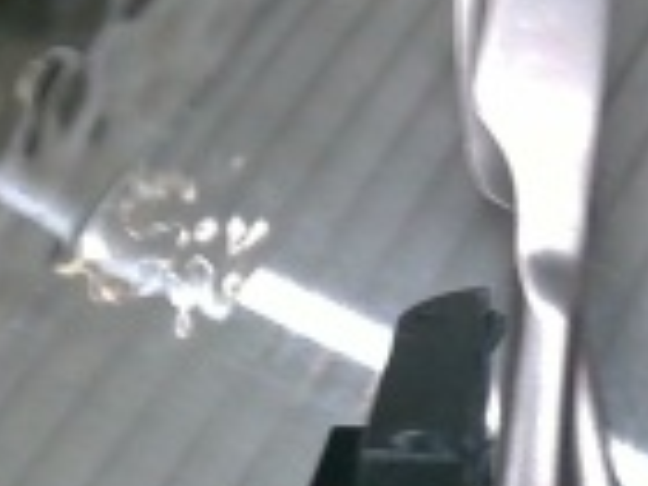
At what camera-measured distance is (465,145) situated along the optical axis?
0.608 feet

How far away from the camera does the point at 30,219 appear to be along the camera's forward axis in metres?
0.18

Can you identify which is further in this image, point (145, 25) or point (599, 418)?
point (145, 25)

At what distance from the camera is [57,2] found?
15.5 centimetres

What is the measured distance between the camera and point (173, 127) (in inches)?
7.64

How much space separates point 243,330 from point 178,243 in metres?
0.02

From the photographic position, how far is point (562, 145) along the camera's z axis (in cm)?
17.3

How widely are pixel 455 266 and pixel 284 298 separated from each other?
3.0 cm

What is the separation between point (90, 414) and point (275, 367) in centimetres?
3.1

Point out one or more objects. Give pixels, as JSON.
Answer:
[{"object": "knife", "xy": [562, 90]}]

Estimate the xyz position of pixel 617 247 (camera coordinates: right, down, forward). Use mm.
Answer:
(52, 1, 174)

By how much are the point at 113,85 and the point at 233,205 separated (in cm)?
2.8

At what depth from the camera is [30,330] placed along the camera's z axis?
0.18 m

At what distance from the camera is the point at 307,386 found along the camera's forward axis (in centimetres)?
16.9

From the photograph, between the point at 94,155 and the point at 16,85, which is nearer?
the point at 16,85

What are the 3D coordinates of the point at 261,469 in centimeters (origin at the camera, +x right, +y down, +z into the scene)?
(-1.0, 3.7, 16.4)

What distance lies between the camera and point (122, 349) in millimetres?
176
